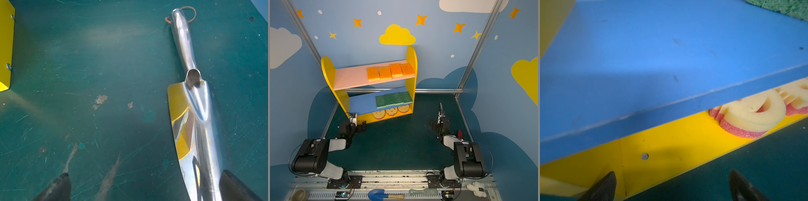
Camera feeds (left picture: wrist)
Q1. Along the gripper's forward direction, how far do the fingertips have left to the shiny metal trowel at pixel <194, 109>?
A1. 8.6 centimetres

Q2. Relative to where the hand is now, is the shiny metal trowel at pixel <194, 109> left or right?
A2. right

